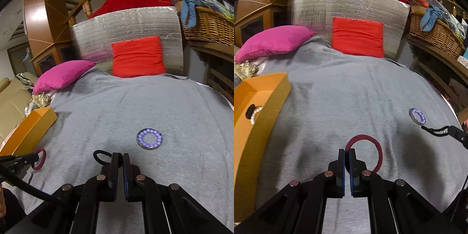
Ranking the surface at (377, 193) and the surface at (396, 149) by depth, the farther comes out as the surface at (396, 149).
Ranking the grey cloth at (353, 93) and the orange box at (260, 129) by depth, the farther comes out as the grey cloth.
Ranking the surface at (264, 51) and the surface at (406, 187) by depth, the farther comes out as the surface at (264, 51).
Ranking the surface at (397, 194) and the surface at (272, 94) by depth, the farther comes out as the surface at (272, 94).
In this image, the depth of the surface at (377, 193) is roughly 2 inches.
In the real scene, the orange box at (260, 129) and the surface at (272, 94) are separated by 3 inches, point to point.
The grey cloth at (353, 93) and the surface at (397, 194) sit about 11 inches from each other.
As the crow flies, the surface at (377, 193) to the surface at (264, 51) is 23 inches.
